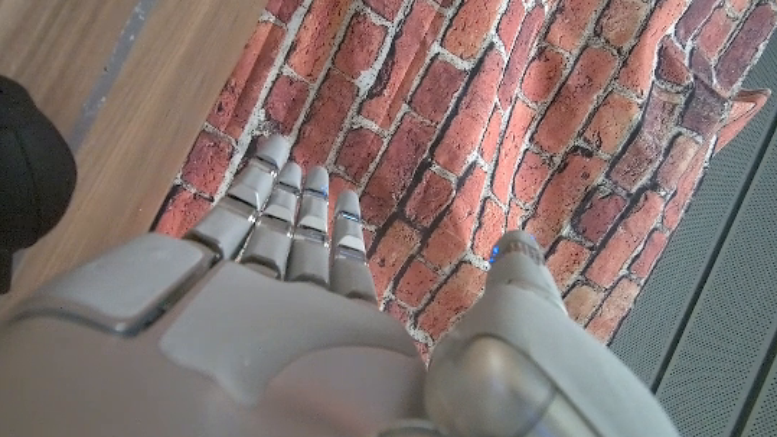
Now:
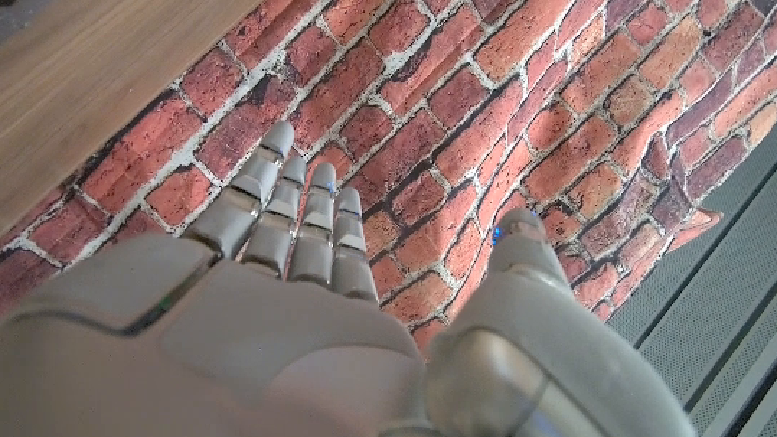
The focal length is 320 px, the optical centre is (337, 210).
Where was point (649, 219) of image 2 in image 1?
[681, 131]
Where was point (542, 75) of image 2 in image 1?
[519, 30]
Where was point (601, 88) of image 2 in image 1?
[588, 16]
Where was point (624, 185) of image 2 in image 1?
[642, 106]
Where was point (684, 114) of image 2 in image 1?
[689, 6]
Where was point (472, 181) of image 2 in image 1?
[476, 163]
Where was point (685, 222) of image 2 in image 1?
[724, 119]
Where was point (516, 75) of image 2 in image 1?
[491, 45]
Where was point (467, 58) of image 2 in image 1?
[435, 48]
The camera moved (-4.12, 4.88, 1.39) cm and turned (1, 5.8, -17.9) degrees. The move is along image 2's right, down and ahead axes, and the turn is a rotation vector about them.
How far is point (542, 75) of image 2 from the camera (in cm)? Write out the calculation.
In image 1: (519, 30)
Lens distortion: small, but non-square pixels can throw off triangulation
Depth by eye ≈ 57.0 cm
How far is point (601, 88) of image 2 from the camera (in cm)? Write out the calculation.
In image 1: (588, 16)
Lens distortion: small, but non-square pixels can throw off triangulation
Depth by eye ≈ 61.8 cm
